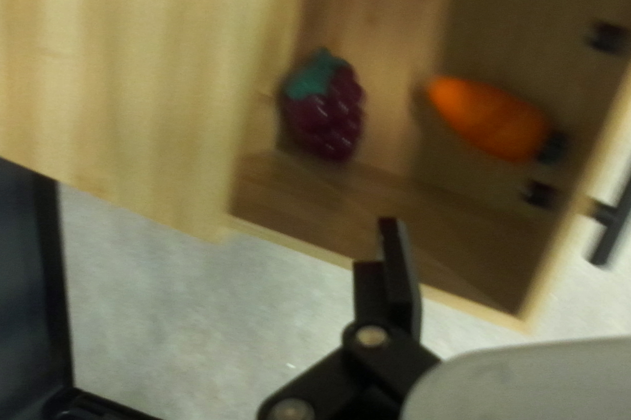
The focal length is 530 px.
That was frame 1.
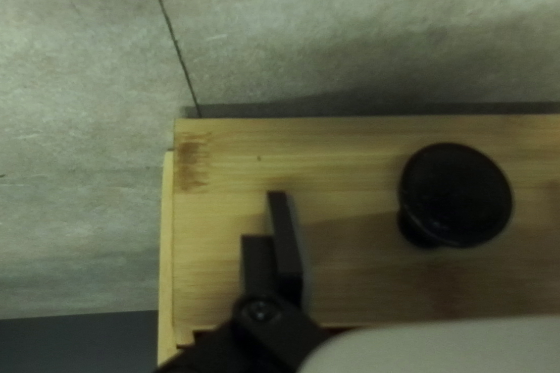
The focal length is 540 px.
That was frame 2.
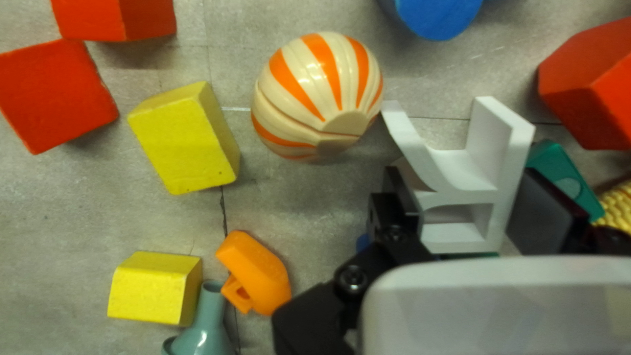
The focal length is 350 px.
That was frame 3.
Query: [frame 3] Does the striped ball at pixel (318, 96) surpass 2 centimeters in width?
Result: Yes.
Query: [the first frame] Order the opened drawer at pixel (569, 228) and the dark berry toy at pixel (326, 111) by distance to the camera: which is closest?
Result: The opened drawer is nearer the lens.
